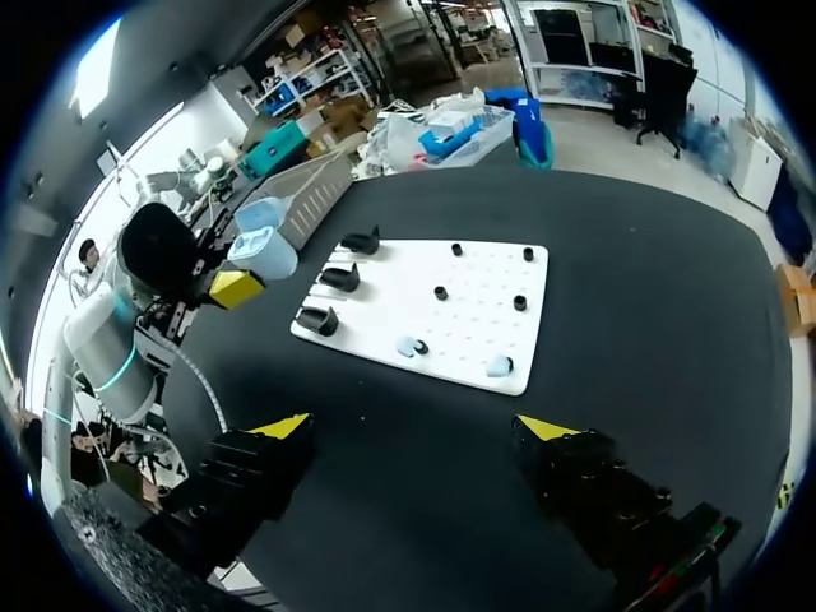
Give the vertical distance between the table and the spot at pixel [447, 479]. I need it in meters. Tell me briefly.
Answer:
It's 0.000 m up.
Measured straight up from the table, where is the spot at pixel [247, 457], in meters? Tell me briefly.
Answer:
Its height is 0.176 m.
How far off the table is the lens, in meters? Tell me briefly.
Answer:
It's 0.227 m up.
